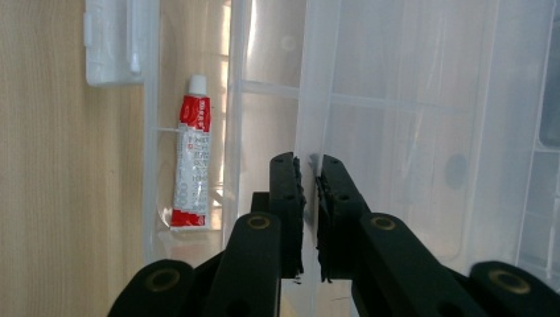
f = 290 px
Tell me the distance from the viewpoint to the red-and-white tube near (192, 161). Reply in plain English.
Roughly 23.5 cm.
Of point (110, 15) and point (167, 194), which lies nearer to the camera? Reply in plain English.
I'd say point (110, 15).
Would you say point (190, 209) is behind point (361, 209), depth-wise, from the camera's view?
Yes
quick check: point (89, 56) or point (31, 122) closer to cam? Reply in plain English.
Point (89, 56) is in front.
